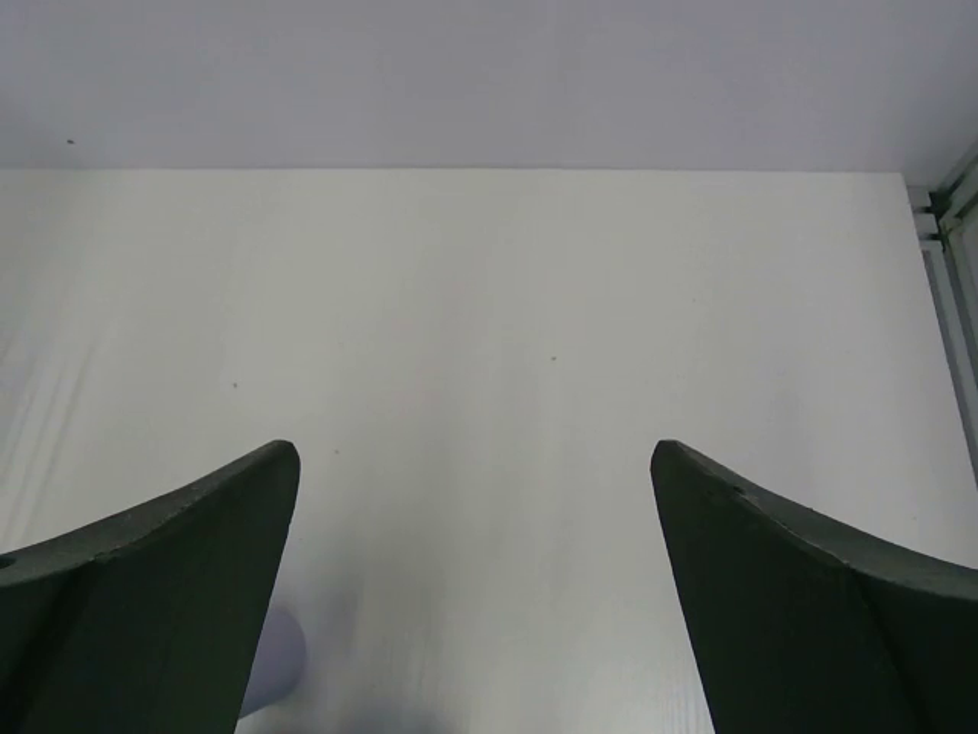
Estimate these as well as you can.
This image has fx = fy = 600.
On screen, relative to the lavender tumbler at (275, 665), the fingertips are higher.
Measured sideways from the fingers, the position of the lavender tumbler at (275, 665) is 12.8 cm left.
